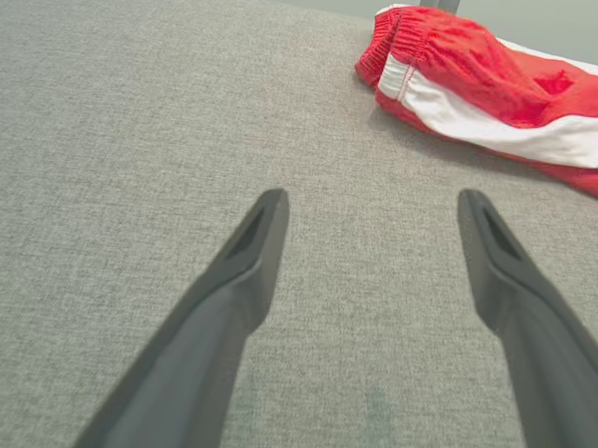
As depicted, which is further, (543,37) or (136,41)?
(543,37)

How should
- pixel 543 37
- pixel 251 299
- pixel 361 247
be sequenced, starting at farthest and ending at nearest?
pixel 543 37 → pixel 361 247 → pixel 251 299

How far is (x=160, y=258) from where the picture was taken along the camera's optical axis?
6.82 inches

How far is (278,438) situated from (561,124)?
0.677 ft

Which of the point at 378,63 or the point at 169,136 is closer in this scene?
the point at 169,136

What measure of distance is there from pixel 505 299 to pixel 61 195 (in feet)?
0.575

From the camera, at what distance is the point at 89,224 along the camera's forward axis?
0.589 ft

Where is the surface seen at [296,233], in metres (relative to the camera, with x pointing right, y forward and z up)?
(0.000, 0.186, -0.004)

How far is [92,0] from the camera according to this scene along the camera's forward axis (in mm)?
306

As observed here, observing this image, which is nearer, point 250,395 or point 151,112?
point 250,395

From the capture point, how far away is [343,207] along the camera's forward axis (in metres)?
0.197

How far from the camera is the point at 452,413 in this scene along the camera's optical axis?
0.486ft

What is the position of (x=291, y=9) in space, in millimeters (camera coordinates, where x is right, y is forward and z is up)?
(-7, 354, 185)

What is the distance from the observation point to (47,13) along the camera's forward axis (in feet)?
0.931

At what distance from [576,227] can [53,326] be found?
23.3cm

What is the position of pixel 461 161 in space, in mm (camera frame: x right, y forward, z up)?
(91, 226, 34)

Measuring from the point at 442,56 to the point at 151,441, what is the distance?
219mm

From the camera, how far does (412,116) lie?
0.764ft

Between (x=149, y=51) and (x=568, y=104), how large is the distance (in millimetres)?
250

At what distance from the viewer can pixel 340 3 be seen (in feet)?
2.030

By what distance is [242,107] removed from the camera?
23.7 cm

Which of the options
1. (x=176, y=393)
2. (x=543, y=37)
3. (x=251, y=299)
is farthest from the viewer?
(x=543, y=37)
